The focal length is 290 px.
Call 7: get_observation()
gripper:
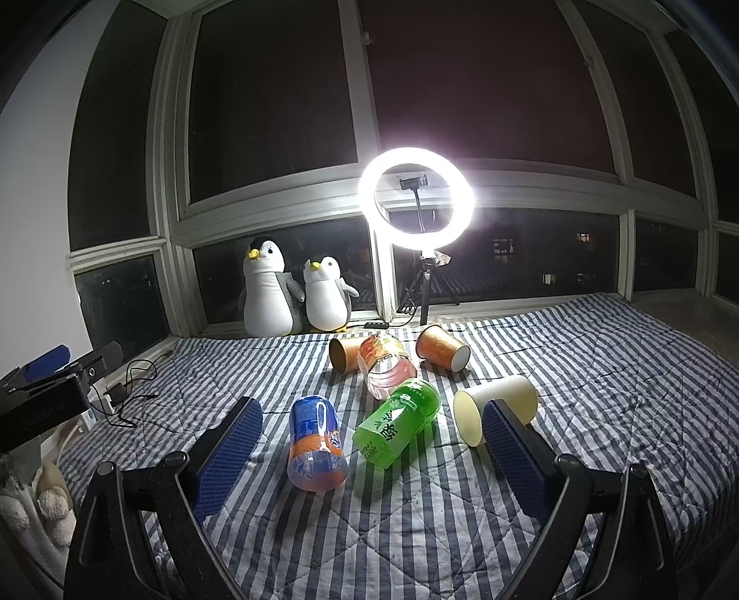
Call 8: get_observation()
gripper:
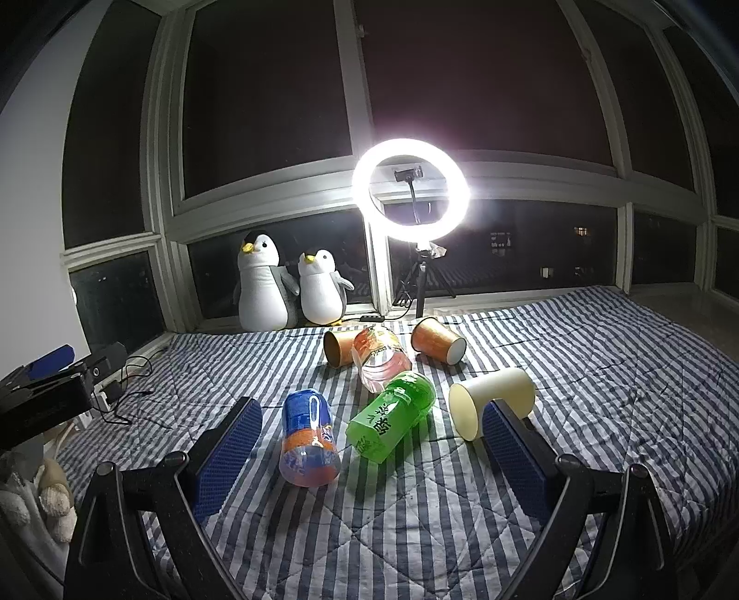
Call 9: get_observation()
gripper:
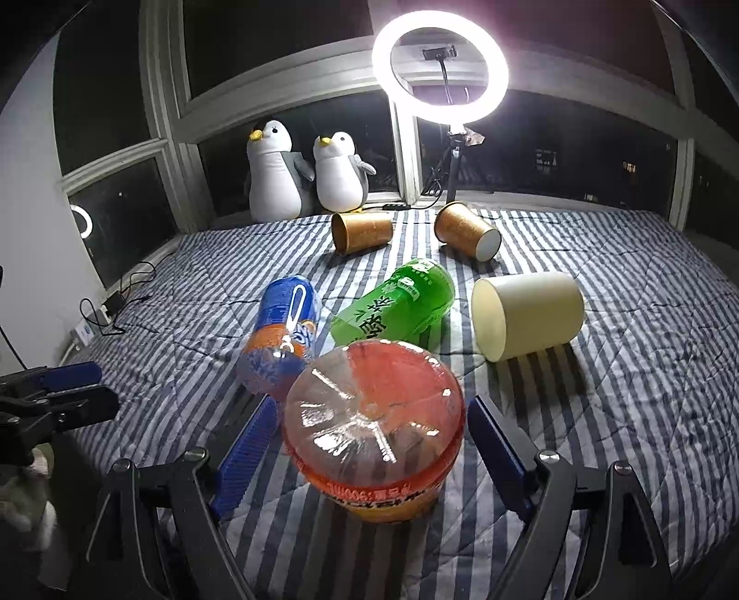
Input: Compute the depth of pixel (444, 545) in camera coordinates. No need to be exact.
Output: around 135 millimeters
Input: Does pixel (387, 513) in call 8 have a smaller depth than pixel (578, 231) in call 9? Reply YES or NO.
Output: YES
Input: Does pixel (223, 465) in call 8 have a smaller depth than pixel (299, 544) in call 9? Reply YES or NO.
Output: YES
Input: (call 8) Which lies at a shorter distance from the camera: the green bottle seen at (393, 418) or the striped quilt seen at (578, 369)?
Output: the green bottle
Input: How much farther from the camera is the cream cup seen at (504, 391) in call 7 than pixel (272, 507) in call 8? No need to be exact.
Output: 69 millimeters
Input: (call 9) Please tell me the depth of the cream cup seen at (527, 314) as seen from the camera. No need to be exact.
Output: around 206 millimeters
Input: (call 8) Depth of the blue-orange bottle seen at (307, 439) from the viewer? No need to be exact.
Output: around 273 millimeters
